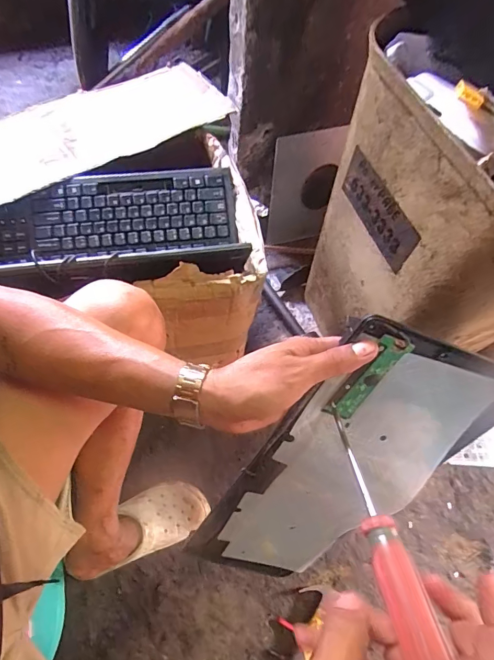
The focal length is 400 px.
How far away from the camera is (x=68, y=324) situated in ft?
1.12

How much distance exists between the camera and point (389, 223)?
597 mm

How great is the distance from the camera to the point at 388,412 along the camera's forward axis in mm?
372

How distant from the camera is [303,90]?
803 mm

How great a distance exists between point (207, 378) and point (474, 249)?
32.7 centimetres

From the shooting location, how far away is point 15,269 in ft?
1.48

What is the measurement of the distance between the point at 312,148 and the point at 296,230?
191mm

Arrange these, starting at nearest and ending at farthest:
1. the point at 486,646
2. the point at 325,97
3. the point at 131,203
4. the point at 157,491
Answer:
the point at 486,646
the point at 131,203
the point at 157,491
the point at 325,97

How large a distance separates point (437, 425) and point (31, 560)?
1.482ft

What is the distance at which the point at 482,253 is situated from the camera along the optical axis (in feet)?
1.54

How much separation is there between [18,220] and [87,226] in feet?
0.31

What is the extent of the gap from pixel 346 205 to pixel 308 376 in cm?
46.2

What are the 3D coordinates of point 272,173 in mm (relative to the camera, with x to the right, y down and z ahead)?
(40, -330, 948)

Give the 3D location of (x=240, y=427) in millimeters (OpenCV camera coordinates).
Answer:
(-8, 88, 342)

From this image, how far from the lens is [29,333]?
326 mm

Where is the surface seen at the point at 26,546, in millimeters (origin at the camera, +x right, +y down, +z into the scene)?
(-254, 249, 390)

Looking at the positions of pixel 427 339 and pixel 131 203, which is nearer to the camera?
pixel 427 339

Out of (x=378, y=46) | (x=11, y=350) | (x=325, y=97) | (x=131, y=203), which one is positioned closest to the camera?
(x=11, y=350)

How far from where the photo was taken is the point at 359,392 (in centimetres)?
35.6

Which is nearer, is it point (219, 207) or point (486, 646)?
point (486, 646)

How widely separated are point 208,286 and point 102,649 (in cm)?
62.1

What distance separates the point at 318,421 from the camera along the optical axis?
0.37 metres
